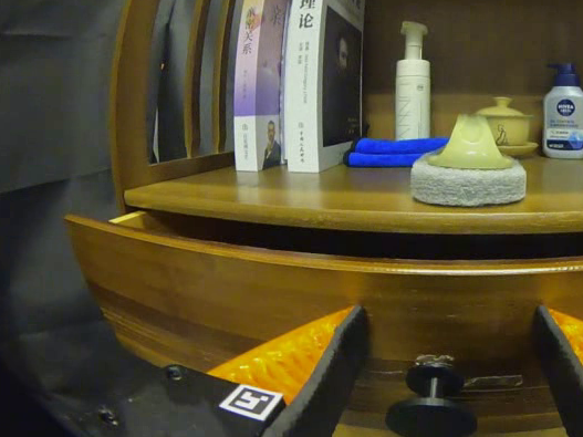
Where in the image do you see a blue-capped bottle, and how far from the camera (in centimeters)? 568,113, 31 cm
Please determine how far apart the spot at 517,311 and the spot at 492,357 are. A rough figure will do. 3 cm
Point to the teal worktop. not found
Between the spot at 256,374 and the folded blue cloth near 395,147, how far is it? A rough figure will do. 31 cm
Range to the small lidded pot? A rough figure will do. 33 cm
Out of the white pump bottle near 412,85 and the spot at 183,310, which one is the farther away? the white pump bottle near 412,85
